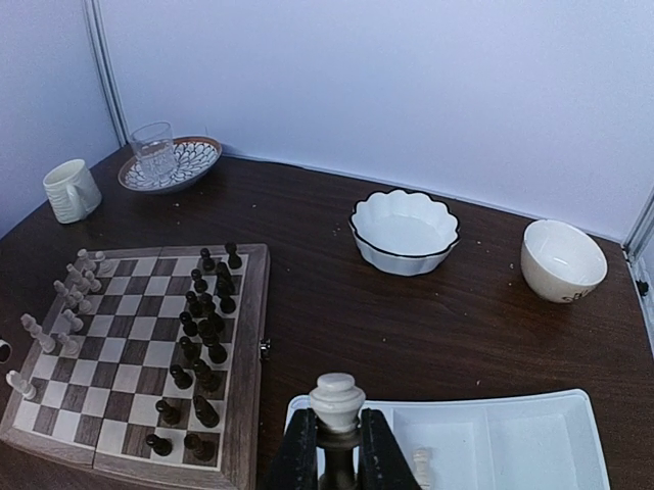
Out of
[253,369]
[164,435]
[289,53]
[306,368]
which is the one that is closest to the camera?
[164,435]

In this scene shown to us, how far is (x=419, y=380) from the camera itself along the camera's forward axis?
30.9cm

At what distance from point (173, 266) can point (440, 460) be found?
358 mm

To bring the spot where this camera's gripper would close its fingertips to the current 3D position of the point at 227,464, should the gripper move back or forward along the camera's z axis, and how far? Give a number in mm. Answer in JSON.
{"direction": "forward", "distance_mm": 134}

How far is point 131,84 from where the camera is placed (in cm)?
68.5

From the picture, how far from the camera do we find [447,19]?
0.409 metres

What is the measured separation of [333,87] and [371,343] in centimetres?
41.4

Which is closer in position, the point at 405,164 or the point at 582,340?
the point at 582,340

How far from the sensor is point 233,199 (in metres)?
0.547

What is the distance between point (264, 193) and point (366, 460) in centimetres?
52.3

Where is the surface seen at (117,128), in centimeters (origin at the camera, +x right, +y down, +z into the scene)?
(-57.7, -30.6, 77.3)

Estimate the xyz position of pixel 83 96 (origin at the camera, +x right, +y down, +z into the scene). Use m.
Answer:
(-0.617, -0.362, 0.653)

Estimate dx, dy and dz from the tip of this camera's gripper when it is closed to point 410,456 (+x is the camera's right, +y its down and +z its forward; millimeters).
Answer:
(64, 125, 155)

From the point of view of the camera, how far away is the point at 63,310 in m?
0.333

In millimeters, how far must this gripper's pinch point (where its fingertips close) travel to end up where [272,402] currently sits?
229

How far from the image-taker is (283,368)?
32.3 centimetres

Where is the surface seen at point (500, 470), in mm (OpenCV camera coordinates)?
(145, 196, 229)

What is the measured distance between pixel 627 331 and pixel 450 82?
436mm

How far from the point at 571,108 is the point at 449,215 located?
0.878ft

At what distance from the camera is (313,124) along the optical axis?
59.7 cm

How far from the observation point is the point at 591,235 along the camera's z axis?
1.572 ft

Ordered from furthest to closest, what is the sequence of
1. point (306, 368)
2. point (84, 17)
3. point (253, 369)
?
point (84, 17), point (306, 368), point (253, 369)

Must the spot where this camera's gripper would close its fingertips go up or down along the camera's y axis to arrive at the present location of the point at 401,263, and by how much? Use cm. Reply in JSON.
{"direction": "up", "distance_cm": 3.0}

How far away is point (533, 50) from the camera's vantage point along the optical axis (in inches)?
15.16

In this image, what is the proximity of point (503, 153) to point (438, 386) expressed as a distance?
38.3cm

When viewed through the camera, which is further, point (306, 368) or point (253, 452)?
point (306, 368)
